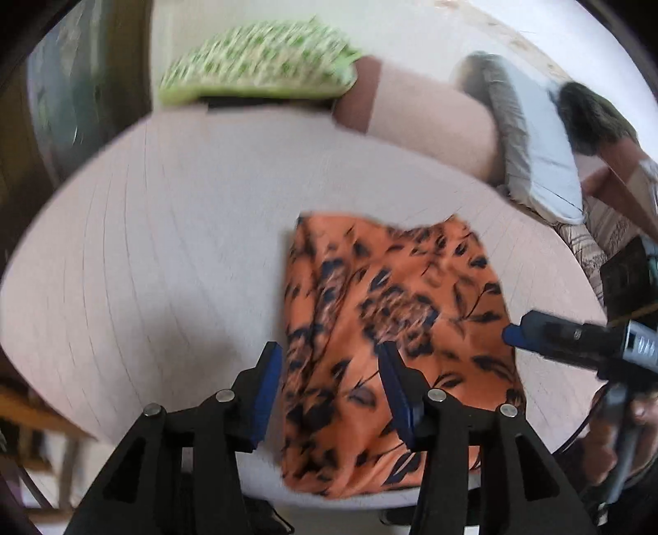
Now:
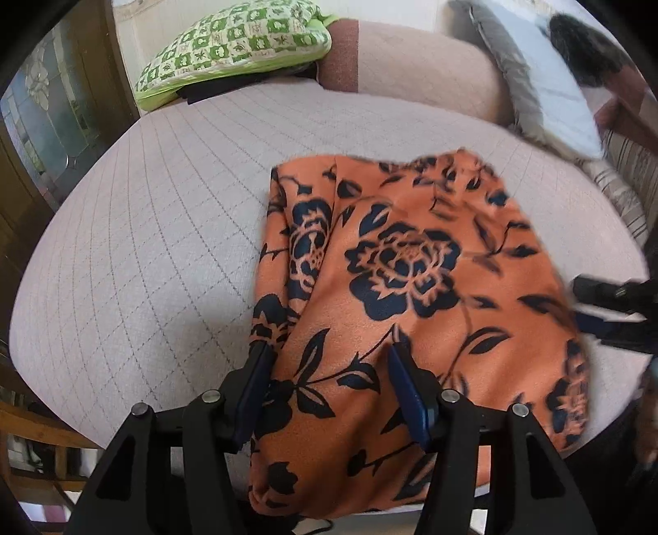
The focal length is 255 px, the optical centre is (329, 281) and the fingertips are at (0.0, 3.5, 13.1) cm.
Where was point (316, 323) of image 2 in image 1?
[333, 357]
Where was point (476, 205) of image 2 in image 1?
[460, 268]
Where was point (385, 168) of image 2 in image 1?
[391, 232]
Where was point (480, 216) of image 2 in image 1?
[460, 282]
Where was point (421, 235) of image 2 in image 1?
[412, 297]
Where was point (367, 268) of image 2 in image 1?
[371, 320]
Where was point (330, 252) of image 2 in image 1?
[346, 304]
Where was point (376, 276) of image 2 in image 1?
[377, 327]
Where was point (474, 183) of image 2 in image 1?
[461, 249]
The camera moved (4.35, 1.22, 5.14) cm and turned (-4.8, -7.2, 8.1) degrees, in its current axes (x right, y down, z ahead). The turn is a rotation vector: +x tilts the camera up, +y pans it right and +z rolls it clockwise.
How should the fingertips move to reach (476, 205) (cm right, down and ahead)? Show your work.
Same point in image 1: (460, 268)
Lens distortion: too large to triangulate
Depth by eye: about 22.0 cm
Right of the camera: about 15.0 cm
Down from the camera: about -7.8 cm
From the fingertips = (right, down, depth) - fingertips = (15.0, -7.8, 22.0) - (0.0, 3.5, 13.1) = (15.0, -11.3, 8.9) cm
Between the fingers? no
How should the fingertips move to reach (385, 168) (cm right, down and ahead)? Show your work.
Same point in image 1: (391, 232)
Lens distortion: too large to triangulate
Depth by eye: about 23.3 cm
Right of the camera: about 5.7 cm
Down from the camera: about -11.3 cm
From the fingertips = (right, down, depth) - fingertips = (5.7, -11.3, 23.3) - (0.0, 3.5, 13.1) = (5.7, -14.8, 10.2) cm
Between the fingers? no
